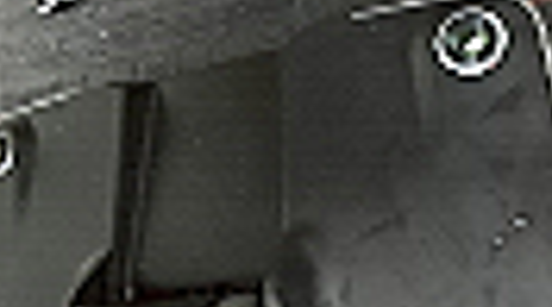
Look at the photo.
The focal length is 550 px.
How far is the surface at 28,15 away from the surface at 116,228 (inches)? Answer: About 28 inches
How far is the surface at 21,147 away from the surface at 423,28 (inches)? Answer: About 18 inches
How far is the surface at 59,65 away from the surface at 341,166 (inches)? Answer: About 29 inches
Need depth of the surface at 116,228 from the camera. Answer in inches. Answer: About 22 inches
